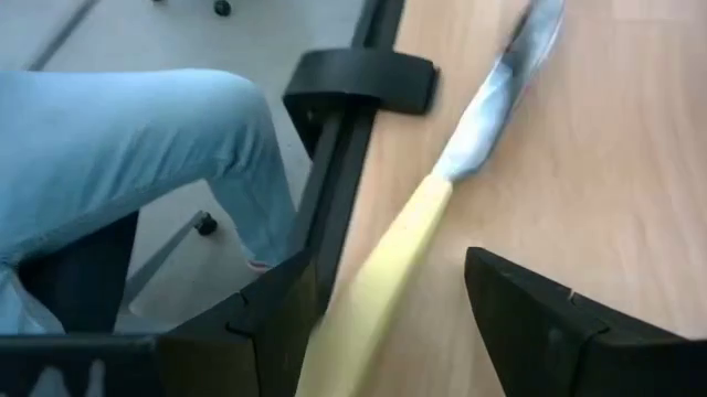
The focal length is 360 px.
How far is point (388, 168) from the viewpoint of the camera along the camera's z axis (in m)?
0.12

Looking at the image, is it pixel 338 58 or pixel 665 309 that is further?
pixel 338 58

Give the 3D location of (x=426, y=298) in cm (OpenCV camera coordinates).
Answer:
(2.1, 2.9, 10.5)

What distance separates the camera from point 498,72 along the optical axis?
0.12m

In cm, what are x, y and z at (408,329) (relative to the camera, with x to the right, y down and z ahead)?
(1.5, 3.7, 10.2)

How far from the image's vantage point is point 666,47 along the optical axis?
5.20 inches

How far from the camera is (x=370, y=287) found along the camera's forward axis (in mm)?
105

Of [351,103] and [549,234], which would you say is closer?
[549,234]

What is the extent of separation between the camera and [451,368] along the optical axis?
3.82 inches

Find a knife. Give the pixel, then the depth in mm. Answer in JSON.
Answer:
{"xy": [486, 105], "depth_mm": 118}

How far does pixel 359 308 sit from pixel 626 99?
11.8cm

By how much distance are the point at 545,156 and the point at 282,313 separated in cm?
10.0

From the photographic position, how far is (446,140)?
12.6cm

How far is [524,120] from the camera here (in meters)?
0.13

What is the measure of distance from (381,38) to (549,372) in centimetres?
12.6

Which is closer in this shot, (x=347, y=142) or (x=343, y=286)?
(x=343, y=286)

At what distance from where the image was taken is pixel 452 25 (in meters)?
0.15

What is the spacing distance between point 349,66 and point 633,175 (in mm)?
102
